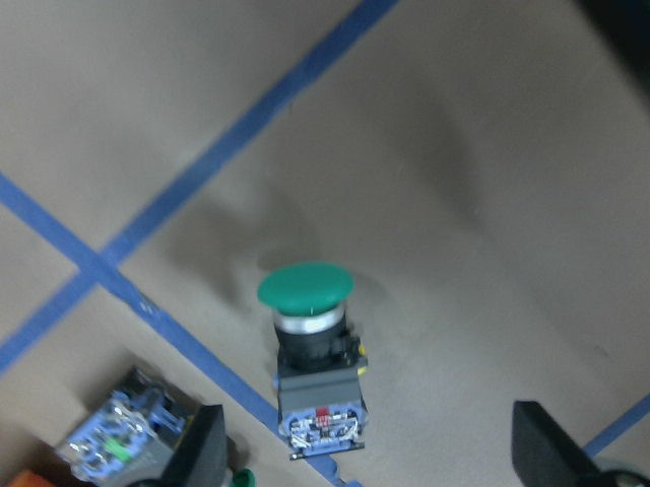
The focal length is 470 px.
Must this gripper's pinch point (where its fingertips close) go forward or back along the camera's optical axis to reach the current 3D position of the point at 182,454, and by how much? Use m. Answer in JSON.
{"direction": "back", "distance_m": 0.043}

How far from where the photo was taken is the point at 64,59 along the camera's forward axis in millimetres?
158

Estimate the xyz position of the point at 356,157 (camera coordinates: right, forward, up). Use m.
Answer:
(0.011, 0.179, 0.033)

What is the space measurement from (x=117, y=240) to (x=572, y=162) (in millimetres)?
181

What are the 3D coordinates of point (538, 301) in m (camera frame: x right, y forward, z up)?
(0.092, 0.206, -0.025)

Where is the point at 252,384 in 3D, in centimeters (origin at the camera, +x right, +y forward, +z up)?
(-3.2, 19.8, -5.8)

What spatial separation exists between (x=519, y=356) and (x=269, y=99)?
15.4 cm

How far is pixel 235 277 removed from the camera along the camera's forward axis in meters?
0.185

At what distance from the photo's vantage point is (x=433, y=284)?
0.197 metres

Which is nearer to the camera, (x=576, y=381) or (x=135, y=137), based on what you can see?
(x=135, y=137)

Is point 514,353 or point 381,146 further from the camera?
point 514,353

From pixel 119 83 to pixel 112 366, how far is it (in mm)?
108

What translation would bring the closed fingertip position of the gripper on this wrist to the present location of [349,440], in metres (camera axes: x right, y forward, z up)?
(-0.003, 0.043, -0.027)

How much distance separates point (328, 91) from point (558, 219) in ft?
0.358

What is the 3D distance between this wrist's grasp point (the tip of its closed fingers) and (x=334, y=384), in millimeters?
36

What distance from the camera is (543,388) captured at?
0.218 m

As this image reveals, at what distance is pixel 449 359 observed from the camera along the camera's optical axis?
0.208 metres

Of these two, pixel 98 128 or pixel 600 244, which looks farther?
pixel 600 244

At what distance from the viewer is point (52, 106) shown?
161 mm

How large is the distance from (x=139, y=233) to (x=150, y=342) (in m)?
0.044

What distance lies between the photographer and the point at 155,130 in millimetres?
168

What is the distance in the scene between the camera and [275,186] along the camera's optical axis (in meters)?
0.178

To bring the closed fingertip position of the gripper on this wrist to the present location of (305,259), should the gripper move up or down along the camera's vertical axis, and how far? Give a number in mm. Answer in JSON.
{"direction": "up", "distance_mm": 52}

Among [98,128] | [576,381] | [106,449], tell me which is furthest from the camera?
[576,381]

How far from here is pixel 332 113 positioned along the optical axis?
0.174 m

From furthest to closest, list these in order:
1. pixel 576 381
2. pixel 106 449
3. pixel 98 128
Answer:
pixel 576 381
pixel 106 449
pixel 98 128

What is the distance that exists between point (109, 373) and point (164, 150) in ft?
0.302
